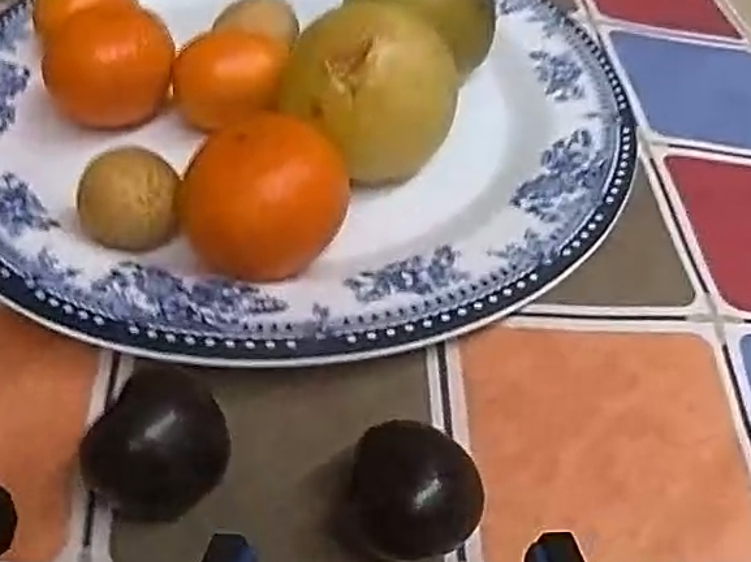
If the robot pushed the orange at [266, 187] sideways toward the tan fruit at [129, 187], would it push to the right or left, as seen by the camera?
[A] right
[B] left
[B]
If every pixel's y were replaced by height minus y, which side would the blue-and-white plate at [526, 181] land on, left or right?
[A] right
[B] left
[A]
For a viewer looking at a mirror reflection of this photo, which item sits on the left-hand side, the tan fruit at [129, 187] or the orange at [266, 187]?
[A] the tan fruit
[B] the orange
[B]
